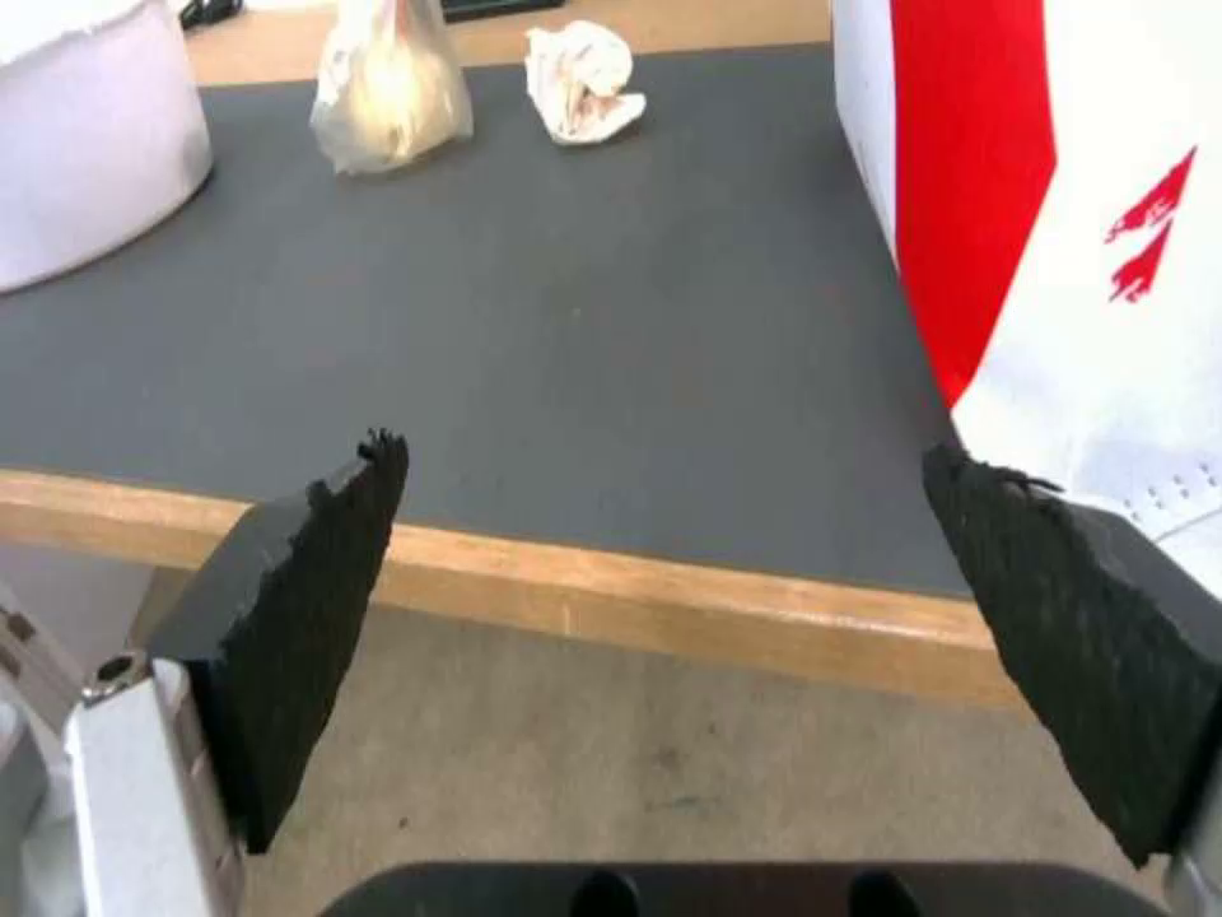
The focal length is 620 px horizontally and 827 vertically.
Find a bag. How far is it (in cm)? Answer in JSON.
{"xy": [392, 99], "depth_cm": 39.3}
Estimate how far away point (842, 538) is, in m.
0.203
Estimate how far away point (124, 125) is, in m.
0.373
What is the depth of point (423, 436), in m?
0.256
